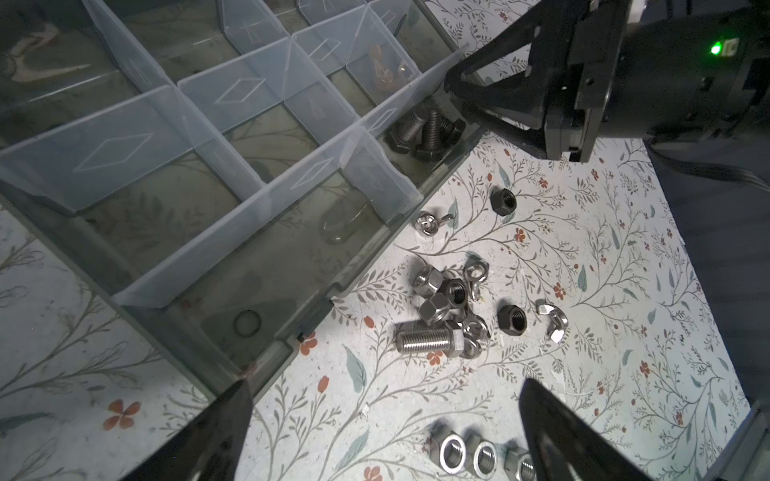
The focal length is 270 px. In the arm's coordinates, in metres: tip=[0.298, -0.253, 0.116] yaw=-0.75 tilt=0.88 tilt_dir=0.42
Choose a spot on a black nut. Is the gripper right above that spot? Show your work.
Black nut: at (511, 318)
Spot straight below the gripper: (322, 366)
Error right in the image ≈ 0.166 m
Error up in the image ≈ 0.032 m
Image right, in the arm's axes = (cos(yaw), sin(yaw)) = (cos(-0.75), sin(-0.75)) = (0.732, -0.682)
Image up, in the arm's axes = (-sin(yaw), cos(yaw)) = (0.682, 0.732)
Move = error right · image right + error up · image up = 0.166 · (0.732, -0.682) + 0.032 · (0.682, 0.732) = (0.143, -0.090) m
New position = tip + move = (0.298, -0.253) + (0.143, -0.090) = (0.441, -0.343) m
Length of the move = √(0.143² + (-0.090)²) = 0.169 m
Lined up (within 0.02 m)? 0.169 ≥ 0.02, so no
